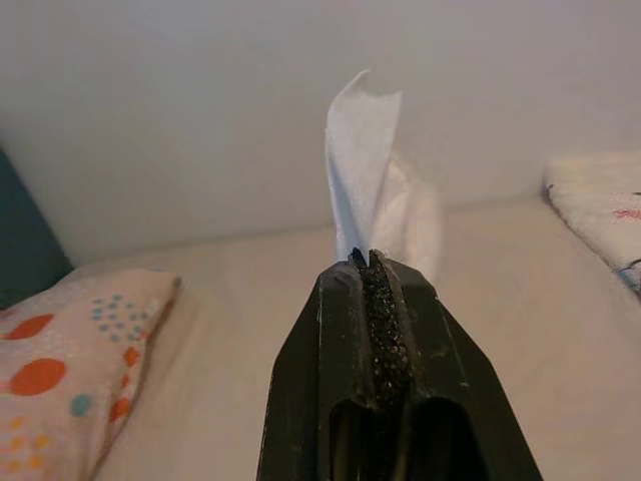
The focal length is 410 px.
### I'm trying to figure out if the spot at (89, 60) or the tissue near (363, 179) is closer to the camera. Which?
tissue near (363, 179)

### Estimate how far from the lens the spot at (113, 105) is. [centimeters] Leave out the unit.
92

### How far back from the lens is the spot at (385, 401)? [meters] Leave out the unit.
0.06

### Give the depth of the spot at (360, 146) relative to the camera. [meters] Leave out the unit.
0.12

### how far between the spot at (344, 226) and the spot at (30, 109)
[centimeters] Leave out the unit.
109

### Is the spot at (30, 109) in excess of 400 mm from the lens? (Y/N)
Y

